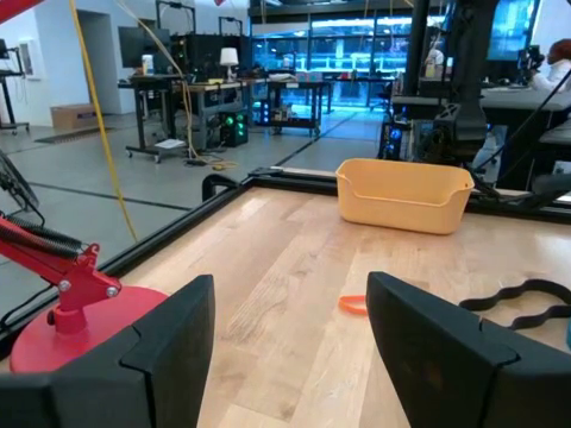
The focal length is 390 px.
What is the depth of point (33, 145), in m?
5.108
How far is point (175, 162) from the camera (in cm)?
457.1
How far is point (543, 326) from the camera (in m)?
0.378
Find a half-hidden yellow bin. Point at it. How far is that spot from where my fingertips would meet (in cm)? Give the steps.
Where the fingertips would meet: pixel (288, 285), depth ≈ 11.0 cm
Half-hidden yellow bin: pixel (420, 207), depth ≈ 56.9 cm
Ahead = object depth − fingertip depth = 56.9 − 11.0 = 45.9 cm
Right of the fingertips ≈ 23.8 cm
Down from the fingertips ≈ -3.5 cm
Total distance = √(ahead² + right² + down²) = √(45.9² + 23.8² + (-3.5)²) = 51.8 cm
